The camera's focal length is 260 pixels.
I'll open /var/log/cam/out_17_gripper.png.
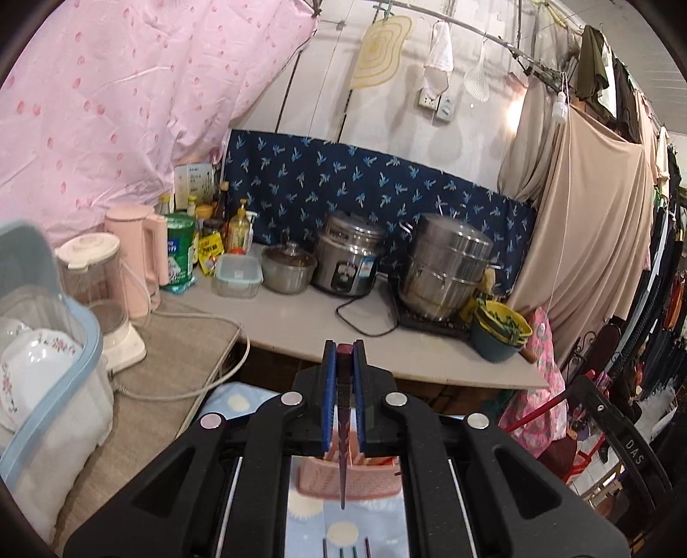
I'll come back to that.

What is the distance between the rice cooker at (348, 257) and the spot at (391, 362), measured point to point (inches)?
Taking depth into account, the rice cooker at (348, 257) and the spot at (391, 362) are 14.3 inches apart.
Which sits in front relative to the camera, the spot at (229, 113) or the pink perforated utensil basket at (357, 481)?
The nearer to the camera, of the spot at (229, 113) and the pink perforated utensil basket at (357, 481), is the pink perforated utensil basket at (357, 481).
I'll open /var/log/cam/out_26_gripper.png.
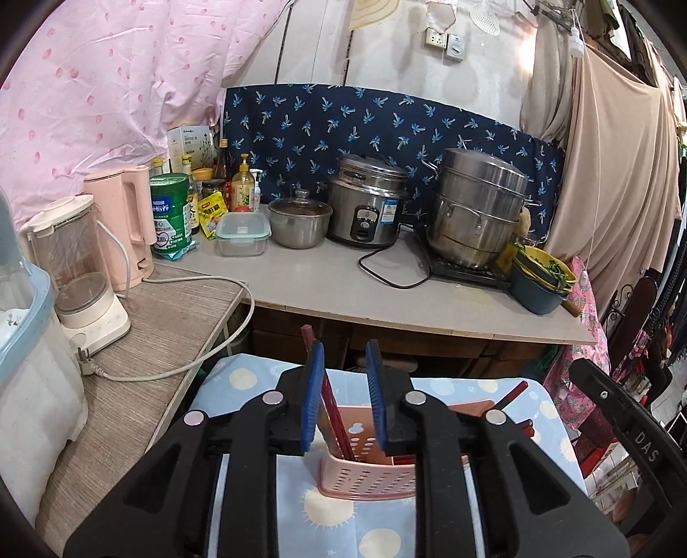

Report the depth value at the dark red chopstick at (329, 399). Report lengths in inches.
As far as I can tell, the dark red chopstick at (329, 399) is 8.3 inches from the camera.
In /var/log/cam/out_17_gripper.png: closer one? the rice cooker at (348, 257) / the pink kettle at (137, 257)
In the comparison between the rice cooker at (348, 257) and the pink kettle at (137, 257), the closer to the camera is the pink kettle.
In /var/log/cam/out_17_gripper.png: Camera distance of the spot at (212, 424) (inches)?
The distance from the camera to the spot at (212, 424) is 2.3 inches.
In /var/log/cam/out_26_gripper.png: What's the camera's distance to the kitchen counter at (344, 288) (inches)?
In camera coordinates, the kitchen counter at (344, 288) has a depth of 24.0 inches.
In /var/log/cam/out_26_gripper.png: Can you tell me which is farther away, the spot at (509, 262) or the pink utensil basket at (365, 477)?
Between the spot at (509, 262) and the pink utensil basket at (365, 477), the more distant from the lens is the spot at (509, 262).
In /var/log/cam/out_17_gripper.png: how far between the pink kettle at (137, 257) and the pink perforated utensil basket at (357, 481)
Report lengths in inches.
Taking depth into account, the pink kettle at (137, 257) and the pink perforated utensil basket at (357, 481) are 23.2 inches apart.
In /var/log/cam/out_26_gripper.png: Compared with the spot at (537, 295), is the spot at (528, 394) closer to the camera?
Yes
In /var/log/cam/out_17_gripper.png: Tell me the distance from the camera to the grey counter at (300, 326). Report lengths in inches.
The z-distance from the camera to the grey counter at (300, 326) is 28.1 inches.
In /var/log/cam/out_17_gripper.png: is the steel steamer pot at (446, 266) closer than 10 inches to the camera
No
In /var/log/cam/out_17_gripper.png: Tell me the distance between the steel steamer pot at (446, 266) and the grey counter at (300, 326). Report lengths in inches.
Going straight from the steel steamer pot at (446, 266) to the grey counter at (300, 326) covers 18.4 inches.
